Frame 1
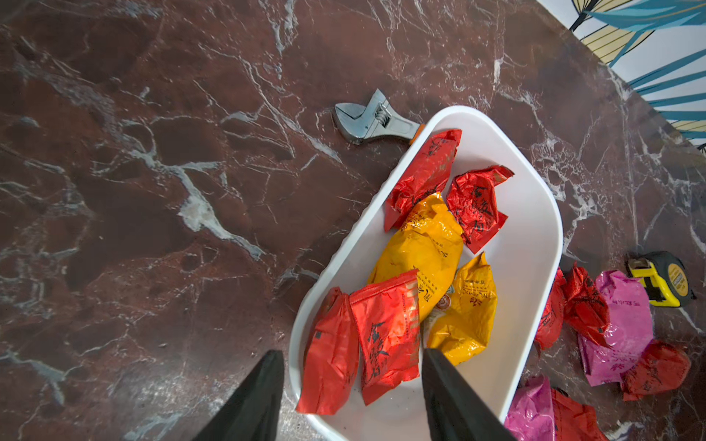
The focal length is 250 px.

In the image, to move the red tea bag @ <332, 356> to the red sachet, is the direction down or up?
Up

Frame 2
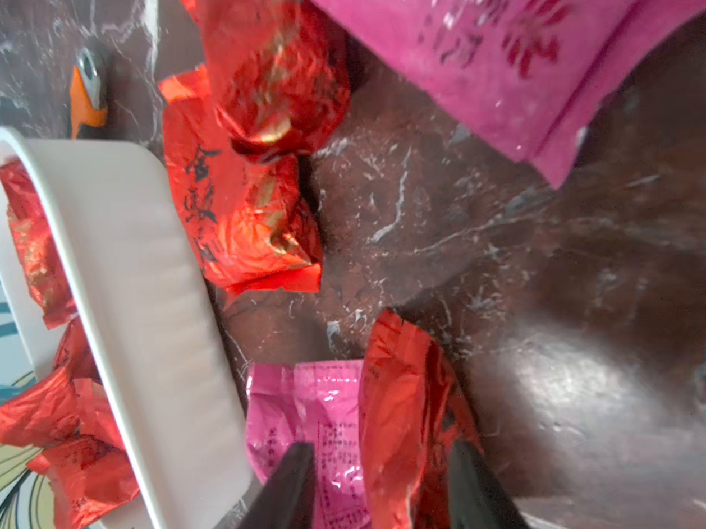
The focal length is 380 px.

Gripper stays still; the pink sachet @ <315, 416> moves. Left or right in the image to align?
Right

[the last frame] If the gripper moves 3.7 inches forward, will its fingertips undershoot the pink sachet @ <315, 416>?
No

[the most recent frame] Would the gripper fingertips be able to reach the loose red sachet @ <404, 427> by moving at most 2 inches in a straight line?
Yes

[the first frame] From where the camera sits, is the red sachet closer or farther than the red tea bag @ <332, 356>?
Farther

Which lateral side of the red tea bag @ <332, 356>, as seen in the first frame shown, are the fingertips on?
Right

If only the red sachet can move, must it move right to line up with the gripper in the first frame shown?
No

